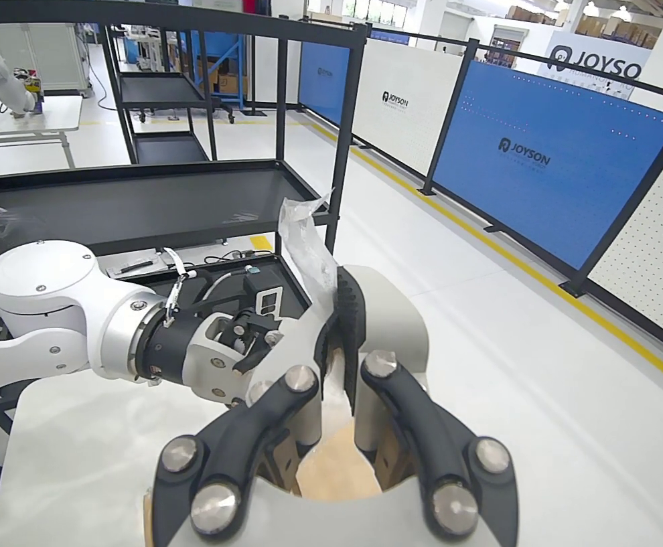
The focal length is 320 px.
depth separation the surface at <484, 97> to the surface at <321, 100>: 5.1 feet
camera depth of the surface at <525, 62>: 6.2 feet
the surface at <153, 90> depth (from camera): 4.6 feet
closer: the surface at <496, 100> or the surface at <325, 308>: The surface at <325, 308>
